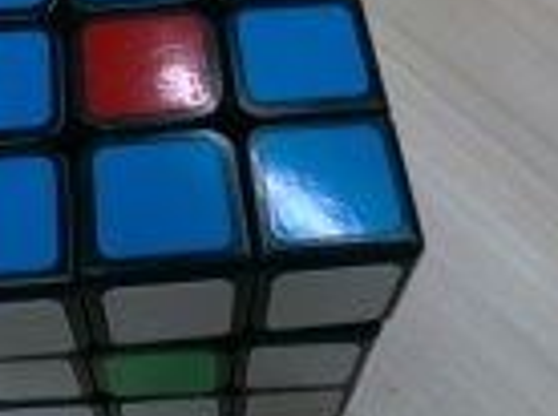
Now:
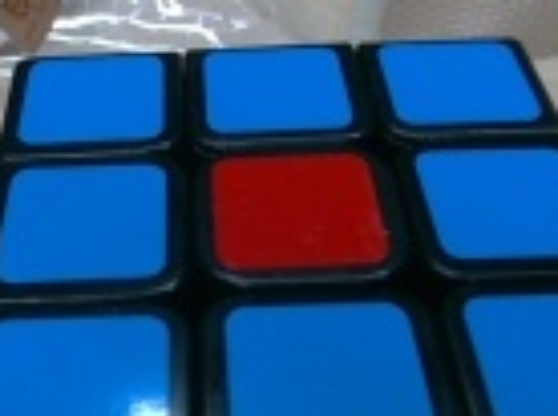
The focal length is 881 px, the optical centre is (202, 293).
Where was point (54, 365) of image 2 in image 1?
moved
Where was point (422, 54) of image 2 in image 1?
moved
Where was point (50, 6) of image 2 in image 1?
out of view
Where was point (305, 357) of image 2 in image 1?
moved
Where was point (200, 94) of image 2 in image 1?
on the gripper
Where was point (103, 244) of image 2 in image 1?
moved
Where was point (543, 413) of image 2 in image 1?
on the gripper
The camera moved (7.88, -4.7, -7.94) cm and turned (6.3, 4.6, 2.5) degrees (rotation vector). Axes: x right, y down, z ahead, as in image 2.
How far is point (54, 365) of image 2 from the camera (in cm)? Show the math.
In image 1: it moved, so can't triangulate
Depth ~ 7.2 cm
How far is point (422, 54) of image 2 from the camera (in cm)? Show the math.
In image 1: it moved, so can't triangulate
Depth ~ 9.8 cm
